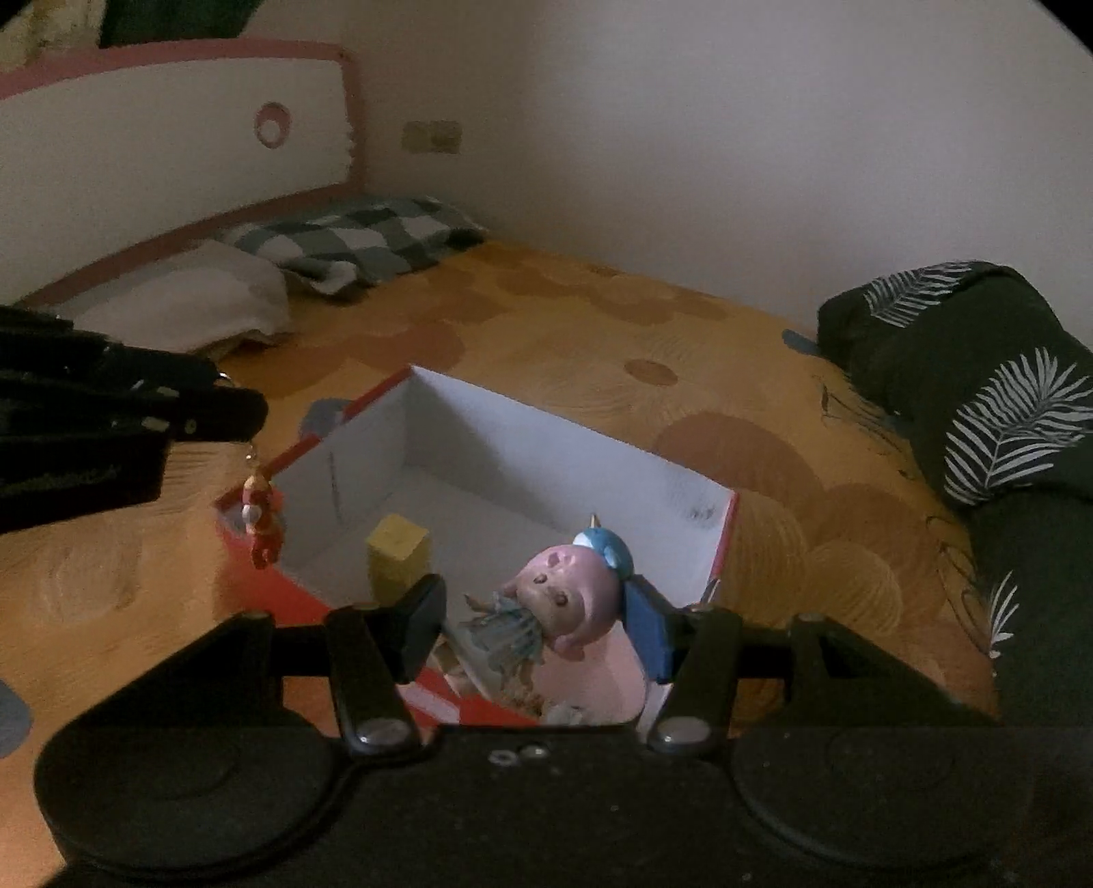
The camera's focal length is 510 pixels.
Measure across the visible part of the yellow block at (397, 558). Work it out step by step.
True size ≈ 4.1 cm
Edges: (367, 560), (430, 557)
Size in pixels = √((430 - 367)² + (560 - 557)²) = 63 px
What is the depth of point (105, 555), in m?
0.319
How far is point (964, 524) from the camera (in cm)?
49.5
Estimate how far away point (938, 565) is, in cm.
43.7
